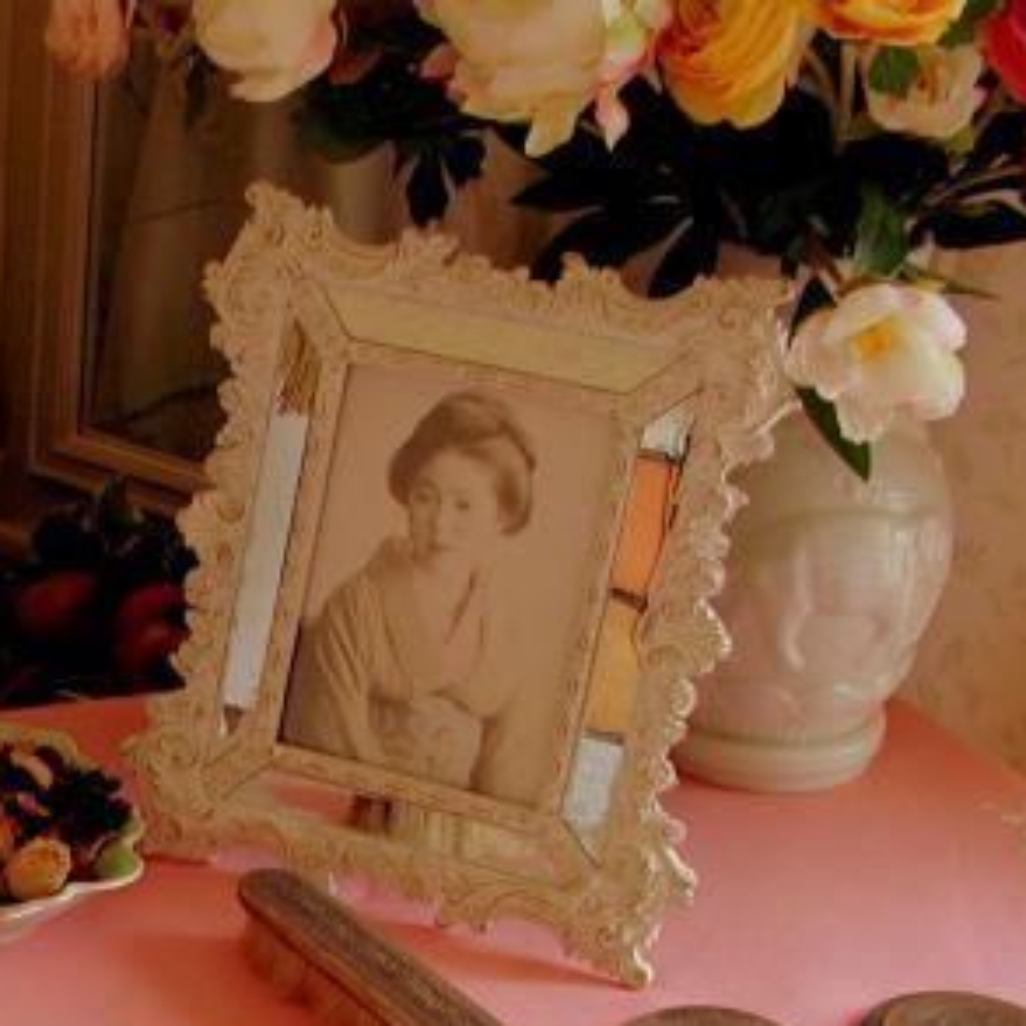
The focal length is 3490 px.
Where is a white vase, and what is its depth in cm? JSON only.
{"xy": [821, 611], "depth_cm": 152.1}
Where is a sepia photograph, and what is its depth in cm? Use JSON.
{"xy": [453, 586], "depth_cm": 142.8}
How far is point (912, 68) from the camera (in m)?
1.321
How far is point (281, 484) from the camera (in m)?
1.453
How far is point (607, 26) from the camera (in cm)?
127.6
